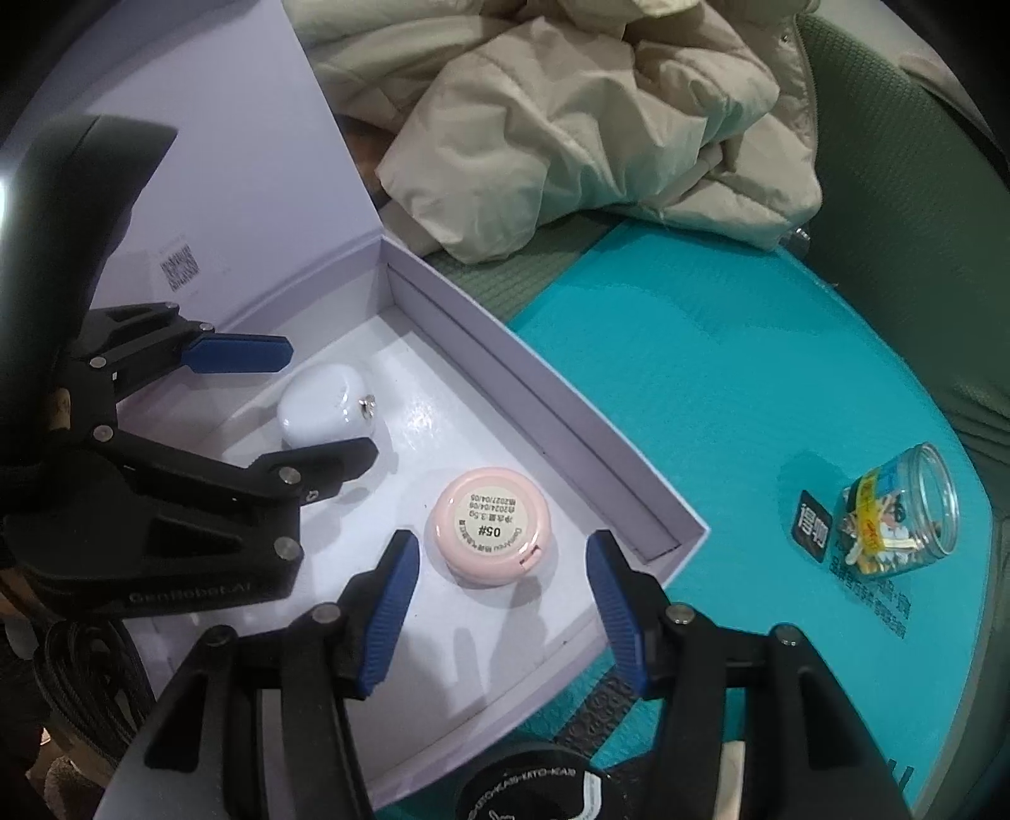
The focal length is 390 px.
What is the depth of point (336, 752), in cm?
4.0
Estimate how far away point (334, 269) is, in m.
0.186
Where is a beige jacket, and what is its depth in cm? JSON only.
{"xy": [587, 137], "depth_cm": 19.5}
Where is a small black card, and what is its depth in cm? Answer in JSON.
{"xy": [812, 525], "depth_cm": 18.6}
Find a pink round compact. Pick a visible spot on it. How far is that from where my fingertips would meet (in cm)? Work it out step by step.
Where the fingertips would meet: at (504, 543), depth ≈ 12.9 cm
Pink round compact: at (492, 519), depth ≈ 15.3 cm
Ahead = object depth − fingertip depth = 15.3 − 12.9 = 2.4 cm
Right of the fingertips ≈ -0.5 cm
Down from the fingertips ≈ -0.3 cm
Distance = √(ahead² + right² + down²) = √(2.4² + (-0.5)² + (-0.3)²) = 2.5 cm
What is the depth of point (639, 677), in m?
0.064
